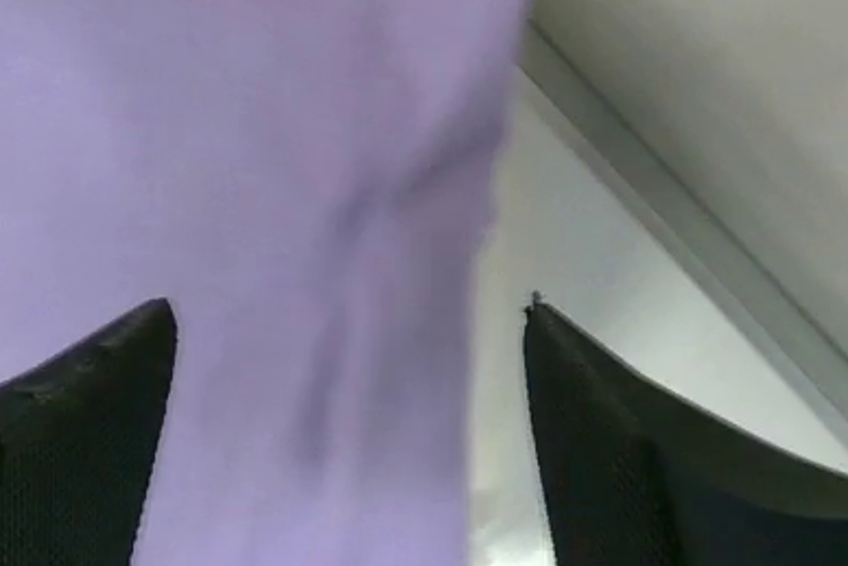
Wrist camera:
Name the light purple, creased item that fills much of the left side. A piece of cloth
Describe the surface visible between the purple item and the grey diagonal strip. A plain, smooth, whitish surface
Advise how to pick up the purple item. Pinch a fold gently and lift slowly
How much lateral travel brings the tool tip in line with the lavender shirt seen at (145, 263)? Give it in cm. left 6.2 centimeters
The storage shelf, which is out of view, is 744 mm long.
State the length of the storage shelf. The storage shelf is 744 mm long.
